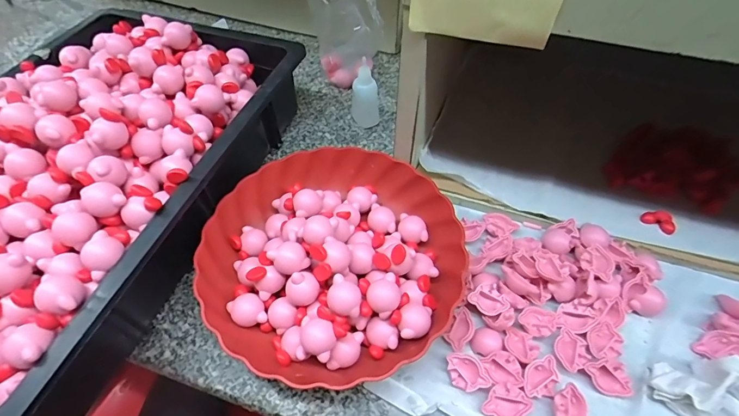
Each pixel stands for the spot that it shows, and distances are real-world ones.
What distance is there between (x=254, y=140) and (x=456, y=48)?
25.7 centimetres

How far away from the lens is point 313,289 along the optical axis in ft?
1.114

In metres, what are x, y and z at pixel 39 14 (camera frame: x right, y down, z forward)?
(-0.610, -0.358, 0.722)

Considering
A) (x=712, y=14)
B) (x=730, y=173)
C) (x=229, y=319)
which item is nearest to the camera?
(x=712, y=14)

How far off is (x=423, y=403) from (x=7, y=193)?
0.403 meters

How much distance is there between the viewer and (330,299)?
0.327 m

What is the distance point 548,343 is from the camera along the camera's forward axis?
1.159 ft

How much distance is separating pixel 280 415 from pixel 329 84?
0.436 m

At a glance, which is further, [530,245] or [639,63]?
[530,245]

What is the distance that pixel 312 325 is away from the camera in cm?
31.7

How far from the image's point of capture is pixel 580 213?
43.6cm

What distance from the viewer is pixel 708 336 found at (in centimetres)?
35.0

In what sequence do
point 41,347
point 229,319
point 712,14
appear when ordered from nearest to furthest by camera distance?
point 712,14 < point 41,347 < point 229,319

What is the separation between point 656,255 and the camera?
39.4cm

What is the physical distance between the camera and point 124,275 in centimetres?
30.3

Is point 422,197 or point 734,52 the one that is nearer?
point 734,52

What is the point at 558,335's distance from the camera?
1.160ft

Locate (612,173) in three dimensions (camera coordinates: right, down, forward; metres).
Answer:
(0.283, -0.040, 0.455)

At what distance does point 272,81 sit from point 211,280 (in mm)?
219

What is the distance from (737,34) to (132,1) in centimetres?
88.8

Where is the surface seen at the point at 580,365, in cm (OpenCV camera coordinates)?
(17.8, 13.2, 32.9)

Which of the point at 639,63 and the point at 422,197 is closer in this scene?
the point at 639,63

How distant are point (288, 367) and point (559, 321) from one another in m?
0.246
